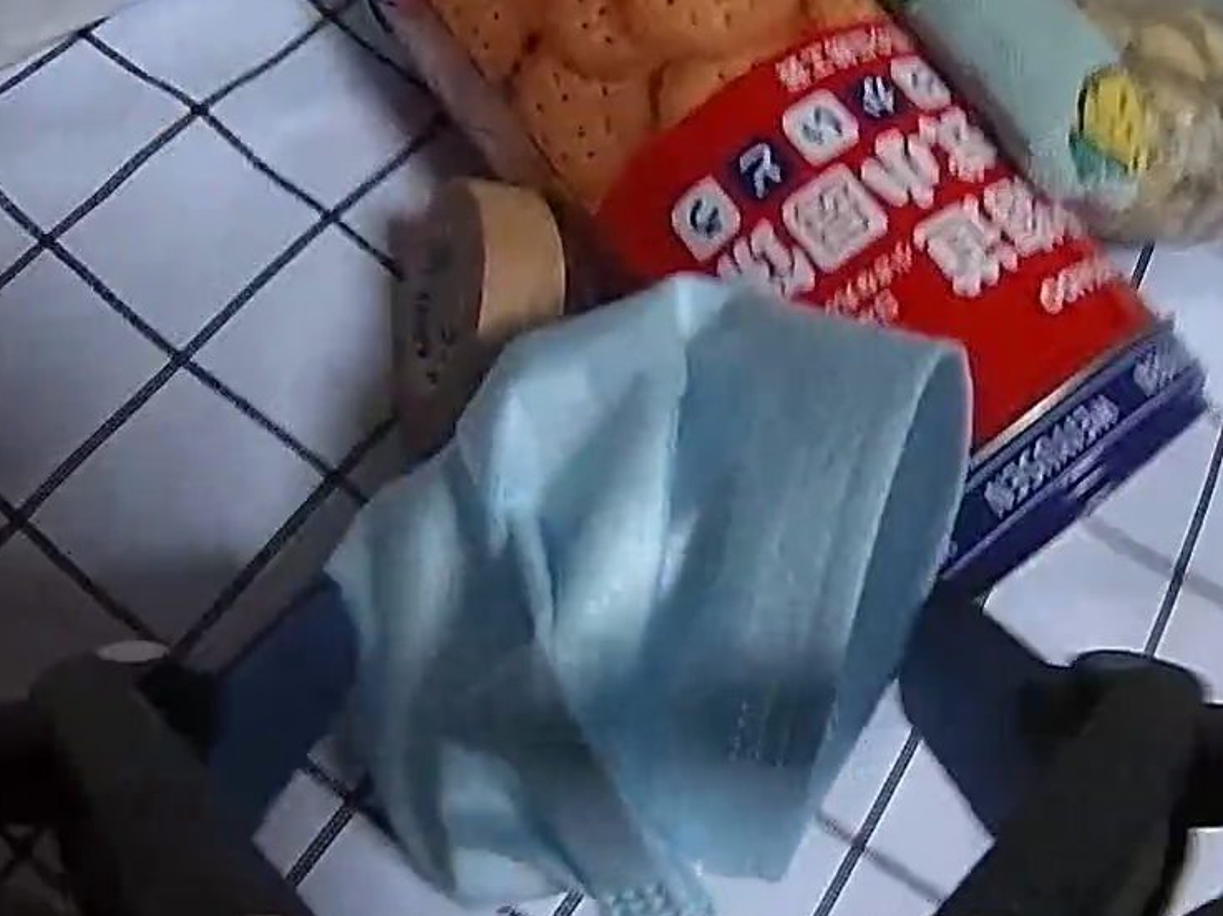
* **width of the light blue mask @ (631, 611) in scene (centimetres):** 6.6
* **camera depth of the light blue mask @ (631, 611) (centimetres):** 13.2
